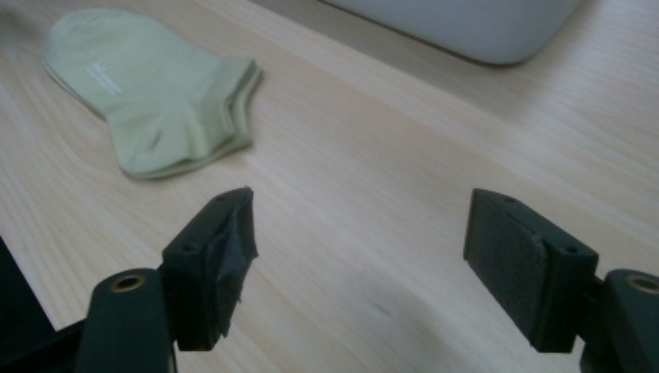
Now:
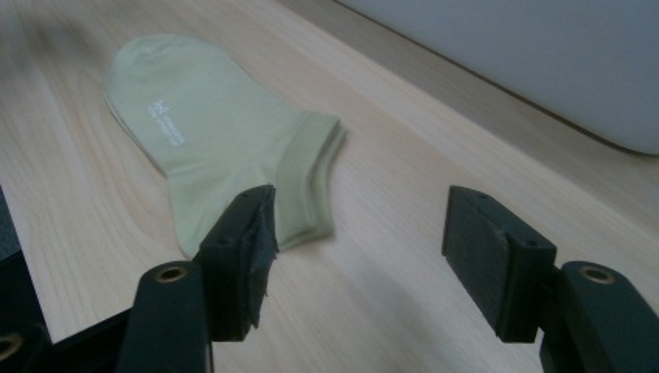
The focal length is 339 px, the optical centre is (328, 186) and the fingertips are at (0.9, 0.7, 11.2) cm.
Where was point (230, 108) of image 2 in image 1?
[161, 62]
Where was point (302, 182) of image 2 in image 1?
[221, 103]
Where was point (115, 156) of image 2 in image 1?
[58, 110]
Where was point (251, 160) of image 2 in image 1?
[180, 98]
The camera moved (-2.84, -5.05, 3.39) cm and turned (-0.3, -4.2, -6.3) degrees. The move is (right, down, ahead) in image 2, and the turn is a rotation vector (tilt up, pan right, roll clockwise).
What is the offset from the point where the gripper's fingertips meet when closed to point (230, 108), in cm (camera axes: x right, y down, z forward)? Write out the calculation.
Same point in image 1: (161, 62)
Lens distortion: small
Corrected for the turn = (161, 62) rotated by (0.3, 4.2, 6.3) degrees = (205, 48)
Disparity in y = 48 - 108 = -60 px
Pixels from centre = 48 - 186 = -138 px
Depth = (focal length * move down - pixels from centre * move ahead) / disparity = (339 * (-5.05) - (-138) * 3.39) / (-60) = (-1711.95 - (-467.82)) / (-60) = -1244.13 / (-60) = 20.7 cm
Right of the camera = (x - centre x) * depth / focal length = (230 - 328) * 20.7 / 339 = -6.0 cm
Down from the camera = (y - centre y) * depth / focal length = (108 - 186) * 20.7 / 339 = -4.8 cm
From the fingertips = (right, down, depth) - fingertips = (-6.0, -4.8, 20.7) - (0.9, 0.7, 11.2) = (-6.9, -5.5, 9.5) cm
Between the fingers? no
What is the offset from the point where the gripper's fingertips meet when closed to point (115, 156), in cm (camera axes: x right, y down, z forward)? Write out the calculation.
Same point in image 1: (58, 110)
Lens distortion: small
Corrected for the turn = (58, 110) rotated by (0.3, 4.2, 6.3) degrees = (105, 86)
Disparity in y = 86 - 156 = -70 px
Pixels from centre = 86 - 186 = -100 px
Depth = (focal length * move down - pixels from centre * move ahead) / disparity = (339 * (-5.05) - (-100) * 3.39) / (-70) = (-1711.95 - (-339)) / (-70) = -1372.95 / (-70) = 19.6 cm
Right of the camera = (x - centre x) * depth / focal length = (115 - 328) * 19.6 / 339 = -12.3 cm
Down from the camera = (y - centre y) * depth / focal length = (156 - 186) * 19.6 / 339 = -1.7 cm
From the fingertips = (right, down, depth) - fingertips = (-12.3, -1.7, 19.6) - (0.9, 0.7, 11.2) = (-13.2, -2.4, 8.4) cm
Between the fingers? no
